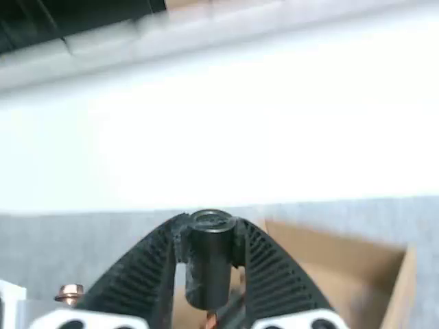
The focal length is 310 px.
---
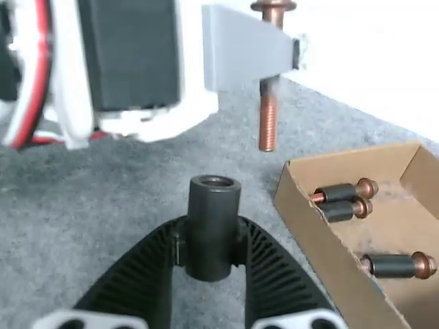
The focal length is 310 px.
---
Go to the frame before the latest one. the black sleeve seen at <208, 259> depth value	0.113 m.
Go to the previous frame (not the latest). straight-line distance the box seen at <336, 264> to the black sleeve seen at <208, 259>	0.256 m.
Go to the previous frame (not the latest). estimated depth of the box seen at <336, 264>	0.328 m.
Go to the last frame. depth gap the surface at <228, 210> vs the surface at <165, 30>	0.021 m.
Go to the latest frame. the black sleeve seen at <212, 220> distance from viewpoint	0.108 m.
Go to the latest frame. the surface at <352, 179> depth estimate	0.317 m.
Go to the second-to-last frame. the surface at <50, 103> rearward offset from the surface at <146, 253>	0.440 m.
